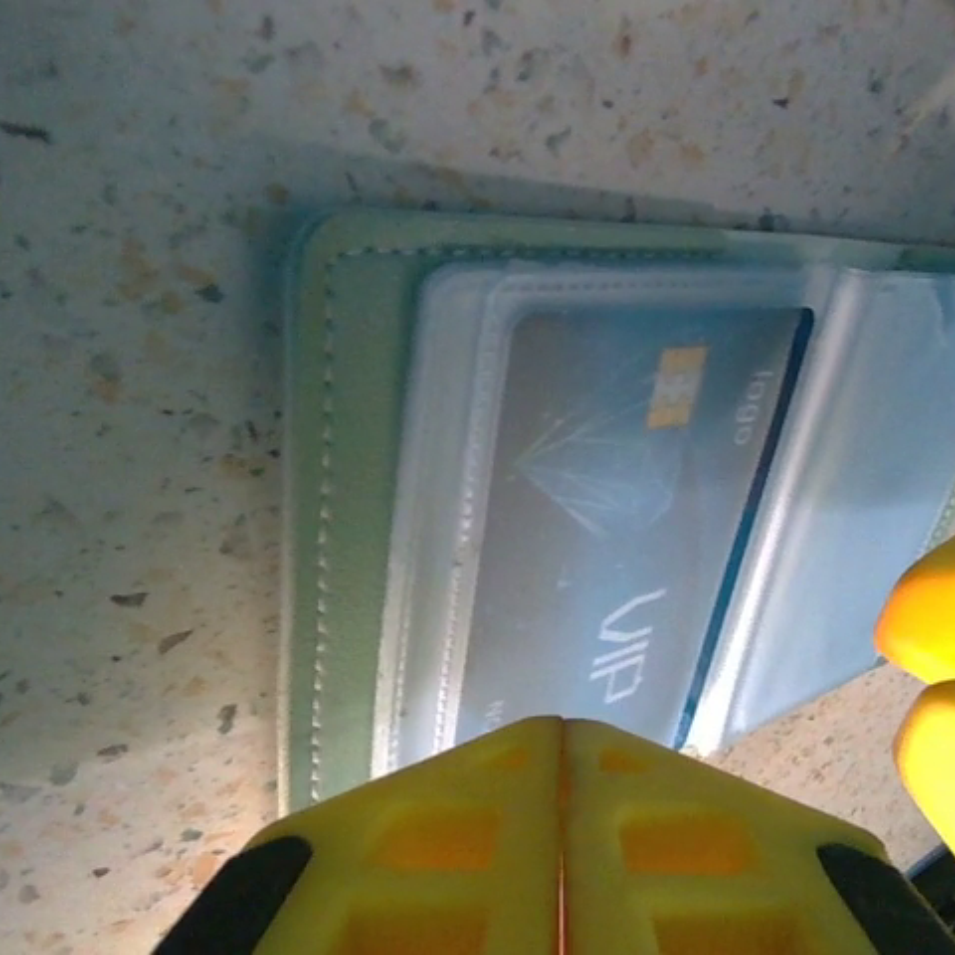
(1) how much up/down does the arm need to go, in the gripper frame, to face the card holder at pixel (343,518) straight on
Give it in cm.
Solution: Up by 3.2 cm.
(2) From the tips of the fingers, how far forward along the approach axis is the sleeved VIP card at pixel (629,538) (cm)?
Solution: 2.4 cm.
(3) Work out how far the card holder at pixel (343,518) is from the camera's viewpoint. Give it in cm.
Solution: 8.1 cm.
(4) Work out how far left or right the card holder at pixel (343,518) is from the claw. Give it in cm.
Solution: Left by 2.3 cm.
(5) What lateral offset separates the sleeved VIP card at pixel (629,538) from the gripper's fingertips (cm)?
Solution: Right by 0.9 cm.
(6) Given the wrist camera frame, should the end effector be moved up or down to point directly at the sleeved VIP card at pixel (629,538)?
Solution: Up.
